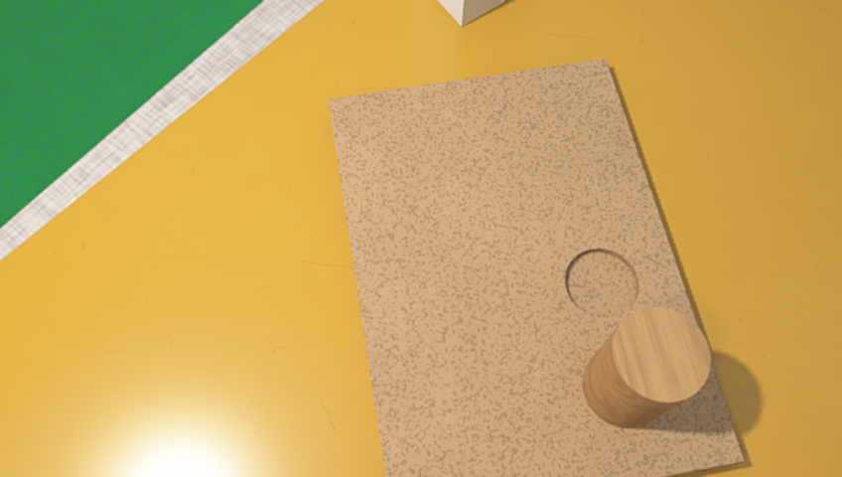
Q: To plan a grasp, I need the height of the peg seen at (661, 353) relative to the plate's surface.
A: 4.7 centimeters.
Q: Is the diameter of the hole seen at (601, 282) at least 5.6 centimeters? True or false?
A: False.
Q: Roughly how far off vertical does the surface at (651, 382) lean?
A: 90°.
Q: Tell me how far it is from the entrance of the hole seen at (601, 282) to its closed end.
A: 0.4 centimeters.
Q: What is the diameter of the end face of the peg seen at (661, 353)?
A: 3.1 centimeters.
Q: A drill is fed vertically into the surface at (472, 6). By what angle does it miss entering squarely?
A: 90°.
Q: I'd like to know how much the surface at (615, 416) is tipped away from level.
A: 90°.
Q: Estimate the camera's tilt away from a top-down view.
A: 24°.
